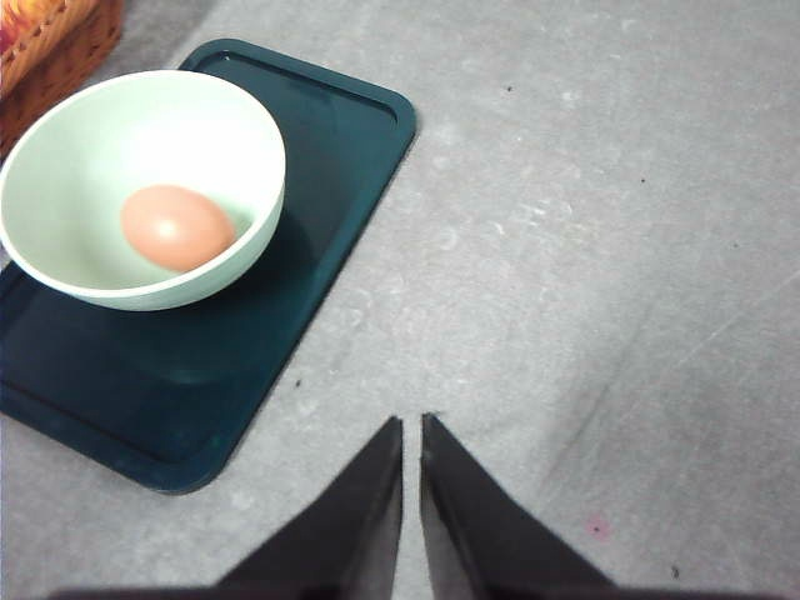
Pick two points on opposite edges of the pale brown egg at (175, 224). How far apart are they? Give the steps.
Real size ≈ 4.2 cm
Endpoints: (145, 255), (203, 197)
Apparent size = √((203 − 145)² + (255 − 197)²) = 82 px
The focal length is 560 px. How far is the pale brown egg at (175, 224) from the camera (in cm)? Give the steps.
Depth = focal length × real size ÷ apparent size = 560 × 4.2 ÷ 82 = 28.7 cm
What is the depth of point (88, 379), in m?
0.287
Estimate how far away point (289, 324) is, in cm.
29.8
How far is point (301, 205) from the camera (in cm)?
33.5
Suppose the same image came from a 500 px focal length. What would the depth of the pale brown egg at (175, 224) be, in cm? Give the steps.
Depth = focal length × real size ÷ apparent size = 500 × 4.2 ÷ 82 = 25.6 cm
